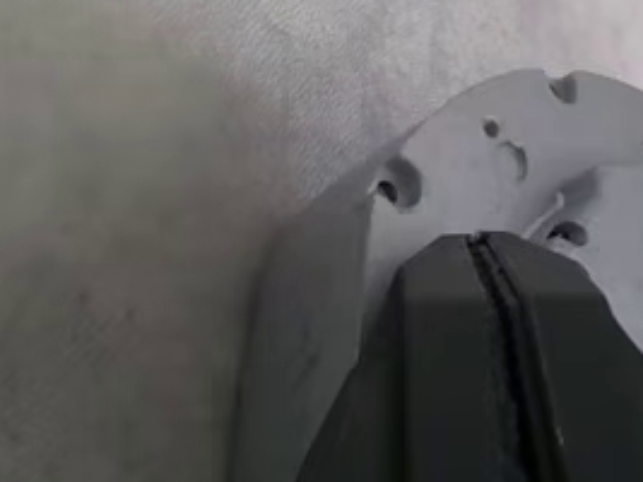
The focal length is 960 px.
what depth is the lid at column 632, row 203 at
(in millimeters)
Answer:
About 128 millimeters.
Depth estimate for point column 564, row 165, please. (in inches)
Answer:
Depth: 5.1 inches.
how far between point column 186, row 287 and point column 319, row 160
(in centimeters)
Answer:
Best guess: 3.8 centimeters.
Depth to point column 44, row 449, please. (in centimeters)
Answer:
It's about 9.7 centimeters away.
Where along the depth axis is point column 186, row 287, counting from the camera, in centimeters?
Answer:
Roughly 11.8 centimeters.
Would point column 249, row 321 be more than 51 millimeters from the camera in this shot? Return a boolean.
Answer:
True
